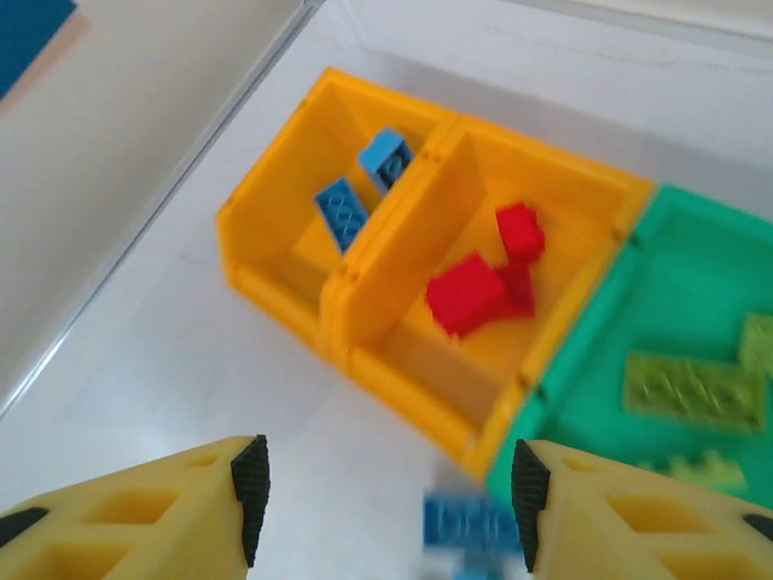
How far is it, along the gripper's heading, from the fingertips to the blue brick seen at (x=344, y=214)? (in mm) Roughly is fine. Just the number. 287
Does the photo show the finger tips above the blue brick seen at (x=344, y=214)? no
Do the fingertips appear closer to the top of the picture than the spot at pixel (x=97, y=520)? yes
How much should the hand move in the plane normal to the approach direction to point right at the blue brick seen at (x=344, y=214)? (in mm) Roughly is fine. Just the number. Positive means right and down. -35, 41
